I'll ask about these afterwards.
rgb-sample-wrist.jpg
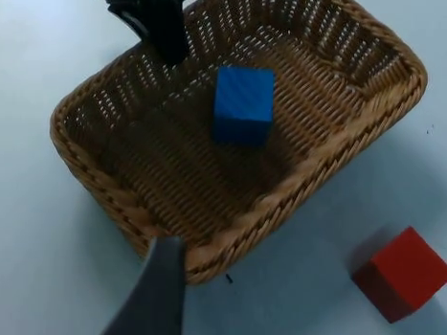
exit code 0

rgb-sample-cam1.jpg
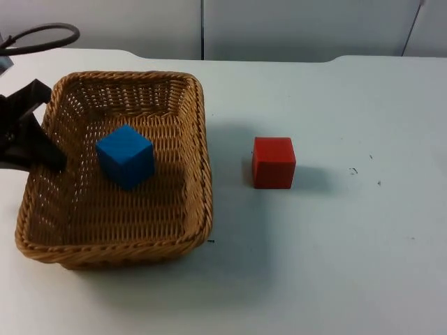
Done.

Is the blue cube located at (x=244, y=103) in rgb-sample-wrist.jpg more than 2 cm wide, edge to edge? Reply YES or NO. YES
